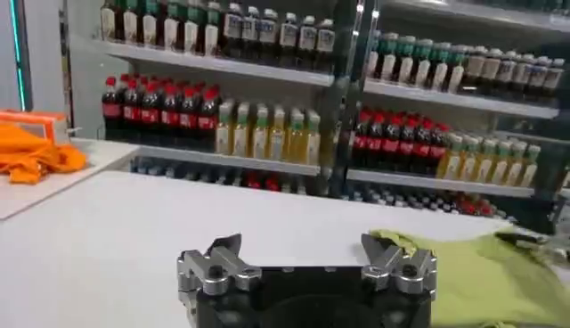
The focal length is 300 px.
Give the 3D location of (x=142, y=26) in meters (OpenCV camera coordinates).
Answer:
(-0.527, -0.518, 1.069)

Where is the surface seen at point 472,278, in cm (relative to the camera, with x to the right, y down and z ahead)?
(29.0, 17.2, 45.3)

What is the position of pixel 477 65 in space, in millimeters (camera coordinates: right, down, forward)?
(787, -419, 1195)

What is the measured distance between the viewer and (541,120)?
4.393ft

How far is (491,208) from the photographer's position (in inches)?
57.46

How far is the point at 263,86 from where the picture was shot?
1413mm

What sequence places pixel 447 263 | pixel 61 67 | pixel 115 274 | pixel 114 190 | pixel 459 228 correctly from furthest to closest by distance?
pixel 61 67, pixel 459 228, pixel 114 190, pixel 447 263, pixel 115 274

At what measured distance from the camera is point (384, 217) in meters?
0.653

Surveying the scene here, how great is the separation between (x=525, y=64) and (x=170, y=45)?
4.684 feet

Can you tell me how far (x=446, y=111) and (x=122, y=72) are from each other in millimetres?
1630

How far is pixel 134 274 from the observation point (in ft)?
1.204

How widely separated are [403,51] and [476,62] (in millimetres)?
311

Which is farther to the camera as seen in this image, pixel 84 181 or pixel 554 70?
pixel 554 70

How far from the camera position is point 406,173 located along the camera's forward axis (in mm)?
1260

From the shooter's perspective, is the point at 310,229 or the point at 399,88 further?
the point at 399,88

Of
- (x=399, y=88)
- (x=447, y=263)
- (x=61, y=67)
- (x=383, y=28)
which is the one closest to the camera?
(x=447, y=263)

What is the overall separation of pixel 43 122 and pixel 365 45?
0.968 metres

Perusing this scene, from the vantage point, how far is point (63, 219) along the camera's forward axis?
461 millimetres

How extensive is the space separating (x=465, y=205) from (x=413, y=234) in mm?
971

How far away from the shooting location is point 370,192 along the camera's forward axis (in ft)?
4.545

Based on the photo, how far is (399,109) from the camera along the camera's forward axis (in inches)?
58.60

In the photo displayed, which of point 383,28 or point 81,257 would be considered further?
point 383,28

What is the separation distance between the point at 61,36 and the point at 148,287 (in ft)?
3.247
